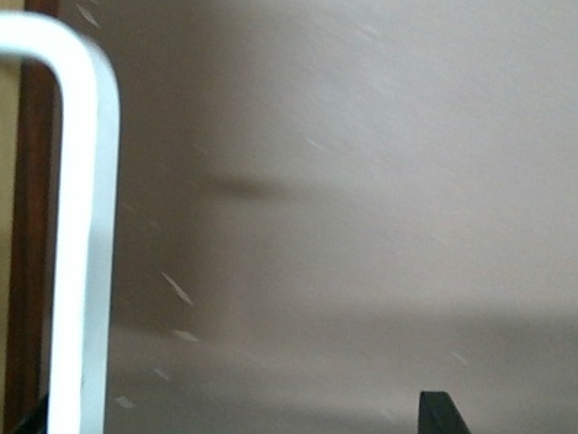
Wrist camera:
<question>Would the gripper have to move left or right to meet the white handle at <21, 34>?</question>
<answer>Left, as far as I can tell.</answer>
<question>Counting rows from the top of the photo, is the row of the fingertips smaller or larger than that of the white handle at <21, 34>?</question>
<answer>The row number is larger for the fingertips.</answer>
